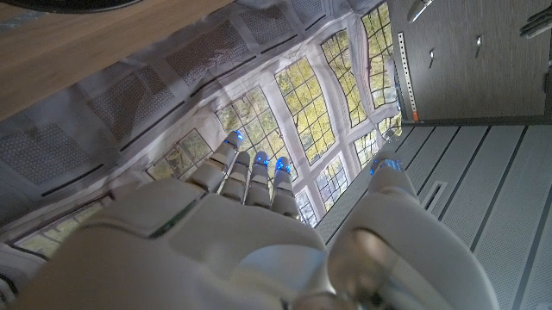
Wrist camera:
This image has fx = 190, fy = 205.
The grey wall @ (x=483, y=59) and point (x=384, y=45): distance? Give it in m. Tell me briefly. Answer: Best guess: 1.23m.
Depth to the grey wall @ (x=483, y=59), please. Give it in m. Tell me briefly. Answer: 1.46m from the camera.
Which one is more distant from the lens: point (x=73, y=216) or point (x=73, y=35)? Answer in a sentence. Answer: It would be point (x=73, y=216).
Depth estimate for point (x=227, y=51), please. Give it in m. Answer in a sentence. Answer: That's 0.54m.
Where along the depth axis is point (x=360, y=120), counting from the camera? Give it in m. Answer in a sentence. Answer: It's 0.91m away.
